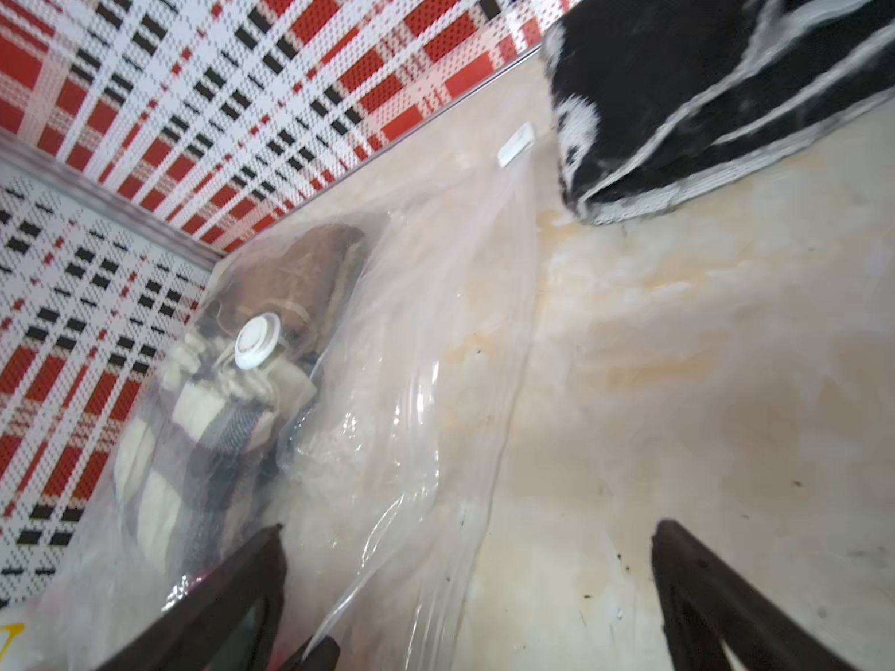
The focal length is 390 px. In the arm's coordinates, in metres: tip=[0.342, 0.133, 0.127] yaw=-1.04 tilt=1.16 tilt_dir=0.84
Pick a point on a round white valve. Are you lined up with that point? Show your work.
Round white valve: pixel (259, 335)
Where the gripper would land if lowered straight down: (612, 588)
Error right in the picture ≈ -0.270 m
Error up in the picture ≈ 0.194 m
Picture right, in the arm's axes = (cos(yaw), sin(yaw)) = (cos(-1.04), sin(-1.04)) = (0.506, -0.862)
Picture up, in the arm's axes = (-sin(yaw), cos(yaw)) = (0.862, 0.506)
Move = error right × picture right + error up × picture up = -0.270 × (0.506, -0.862) + 0.194 × (0.862, 0.506) = (0.031, 0.331) m
New position = tip + move = (0.342, 0.133) + (0.031, 0.331) = (0.373, 0.464) m
Distance to move = √(0.031² + 0.331²) = 0.332 m
Lined up (within 0.02 m)? 0.332 ≥ 0.02, so no
